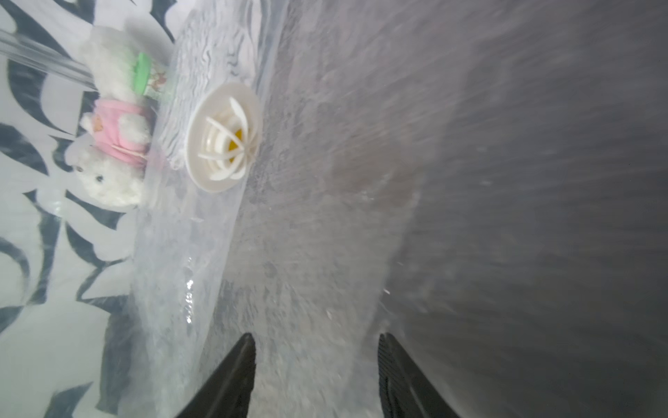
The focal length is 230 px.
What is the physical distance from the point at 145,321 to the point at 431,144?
0.53m

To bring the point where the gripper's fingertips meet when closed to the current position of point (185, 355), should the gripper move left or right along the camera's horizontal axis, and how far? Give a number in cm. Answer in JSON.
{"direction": "left", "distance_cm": 17.1}

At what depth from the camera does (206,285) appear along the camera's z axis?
0.27 metres

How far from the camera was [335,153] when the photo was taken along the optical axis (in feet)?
0.50

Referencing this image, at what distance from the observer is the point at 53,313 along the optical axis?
1.569 feet

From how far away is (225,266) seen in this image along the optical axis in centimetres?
24.3

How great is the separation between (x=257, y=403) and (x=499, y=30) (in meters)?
0.26

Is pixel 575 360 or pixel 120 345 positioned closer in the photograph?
pixel 575 360

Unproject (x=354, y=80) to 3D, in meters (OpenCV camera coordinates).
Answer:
(0.018, -0.076, 0.147)

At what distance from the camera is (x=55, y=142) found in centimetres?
50.3

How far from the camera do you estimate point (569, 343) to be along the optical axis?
7.6 cm

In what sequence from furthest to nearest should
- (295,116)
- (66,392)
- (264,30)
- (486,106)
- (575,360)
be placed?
(66,392), (264,30), (295,116), (486,106), (575,360)

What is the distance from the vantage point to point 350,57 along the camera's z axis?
0.494ft

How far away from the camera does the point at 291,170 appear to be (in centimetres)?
18.2

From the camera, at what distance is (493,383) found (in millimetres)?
88

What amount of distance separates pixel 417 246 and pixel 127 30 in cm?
62.6

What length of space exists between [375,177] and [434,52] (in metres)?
0.06

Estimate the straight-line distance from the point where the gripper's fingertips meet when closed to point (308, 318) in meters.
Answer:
0.06

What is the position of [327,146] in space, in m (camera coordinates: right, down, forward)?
(0.001, -0.040, 0.157)

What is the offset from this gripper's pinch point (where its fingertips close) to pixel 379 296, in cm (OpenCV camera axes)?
(2.8, -0.8, 2.8)

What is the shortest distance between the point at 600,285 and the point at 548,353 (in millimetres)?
26

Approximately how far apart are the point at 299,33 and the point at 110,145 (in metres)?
0.46

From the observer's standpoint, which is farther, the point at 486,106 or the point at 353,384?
the point at 353,384

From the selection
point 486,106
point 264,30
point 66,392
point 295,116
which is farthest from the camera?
point 66,392

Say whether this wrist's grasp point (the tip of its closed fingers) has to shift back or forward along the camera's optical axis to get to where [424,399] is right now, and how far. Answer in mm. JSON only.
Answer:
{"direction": "back", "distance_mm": 36}

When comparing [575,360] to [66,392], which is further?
[66,392]

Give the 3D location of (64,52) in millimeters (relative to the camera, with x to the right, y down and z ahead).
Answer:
(-540, -304, 484)
